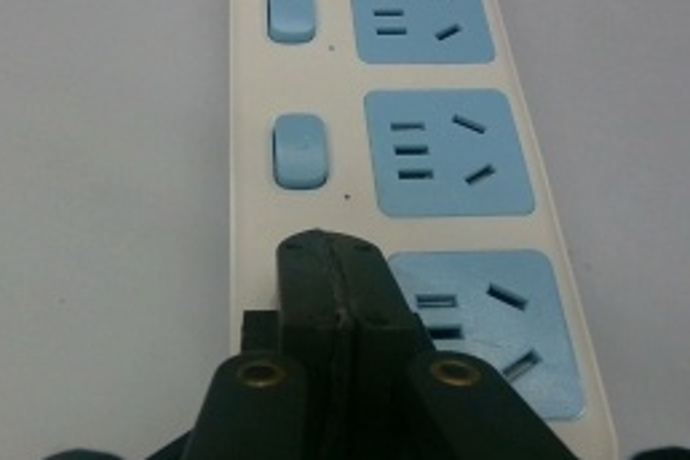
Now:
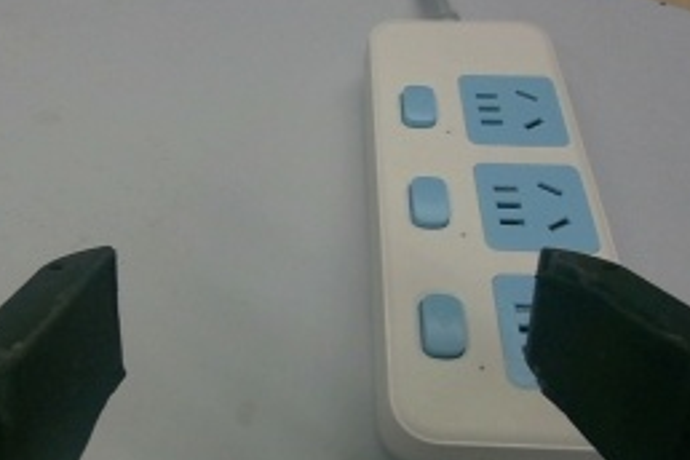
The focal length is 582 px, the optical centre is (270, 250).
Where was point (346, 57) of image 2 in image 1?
out of view
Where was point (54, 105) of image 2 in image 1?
out of view
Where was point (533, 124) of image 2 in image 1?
[447, 33]
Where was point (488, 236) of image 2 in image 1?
[381, 197]
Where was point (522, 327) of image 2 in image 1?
[426, 331]
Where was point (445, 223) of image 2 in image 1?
[321, 181]
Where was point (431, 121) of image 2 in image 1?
[308, 33]
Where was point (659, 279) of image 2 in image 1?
[608, 236]
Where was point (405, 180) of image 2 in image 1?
[268, 120]
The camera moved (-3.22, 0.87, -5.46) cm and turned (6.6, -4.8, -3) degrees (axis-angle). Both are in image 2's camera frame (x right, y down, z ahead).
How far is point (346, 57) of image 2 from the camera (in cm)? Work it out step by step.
In image 1: out of view, so can't triangulate
Depth by eye: about 26.7 cm
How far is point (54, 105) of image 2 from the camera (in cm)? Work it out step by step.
In image 1: out of view, so can't triangulate
Depth by eye: about 25.4 cm
